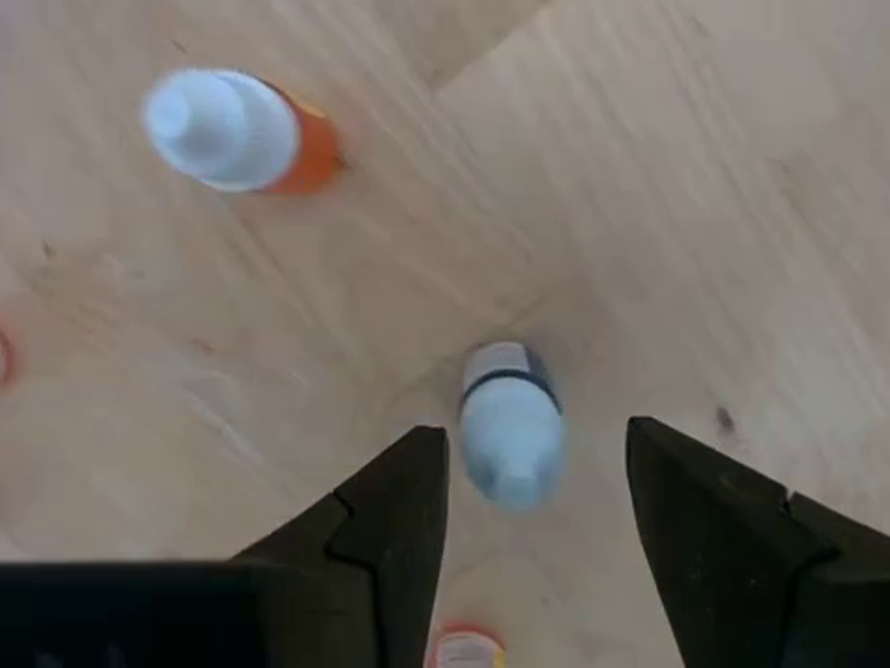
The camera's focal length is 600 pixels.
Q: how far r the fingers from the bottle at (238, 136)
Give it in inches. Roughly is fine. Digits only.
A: 3
